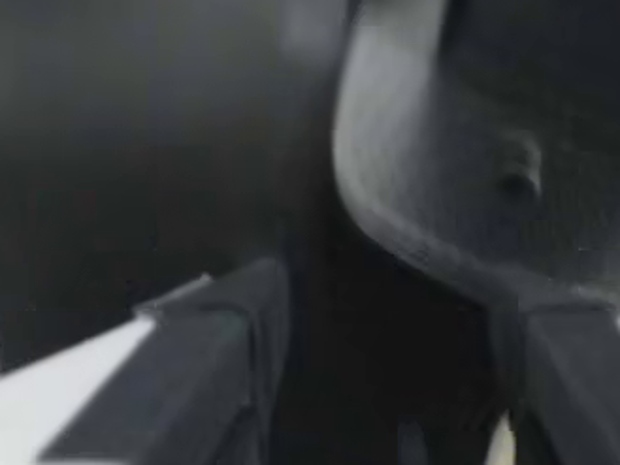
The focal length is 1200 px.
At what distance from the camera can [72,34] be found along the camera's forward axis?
55.5cm

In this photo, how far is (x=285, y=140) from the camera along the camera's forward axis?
53.2 centimetres

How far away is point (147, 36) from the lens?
1.829ft

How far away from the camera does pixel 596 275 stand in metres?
0.47

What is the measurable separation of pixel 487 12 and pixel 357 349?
0.466 feet

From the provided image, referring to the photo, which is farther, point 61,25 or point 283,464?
point 61,25

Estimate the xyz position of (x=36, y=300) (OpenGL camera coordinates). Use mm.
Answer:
(-107, -27, -478)

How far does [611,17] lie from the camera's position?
44.3 centimetres

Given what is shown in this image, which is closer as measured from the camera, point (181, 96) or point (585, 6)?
point (585, 6)

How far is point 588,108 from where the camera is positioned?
49.1 cm

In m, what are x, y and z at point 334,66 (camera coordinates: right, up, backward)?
(0.011, 0.076, -0.554)

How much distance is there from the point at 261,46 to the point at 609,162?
169 millimetres

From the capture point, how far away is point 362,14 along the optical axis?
510 mm

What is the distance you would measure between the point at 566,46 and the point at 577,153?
54 millimetres

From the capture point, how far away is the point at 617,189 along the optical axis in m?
0.49

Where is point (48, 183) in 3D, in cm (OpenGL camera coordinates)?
(-10.8, 2.0, -50.9)

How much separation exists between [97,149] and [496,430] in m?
0.21

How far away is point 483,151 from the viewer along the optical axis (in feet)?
1.63

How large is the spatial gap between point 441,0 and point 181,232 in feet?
0.46

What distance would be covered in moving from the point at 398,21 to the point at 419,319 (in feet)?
0.41
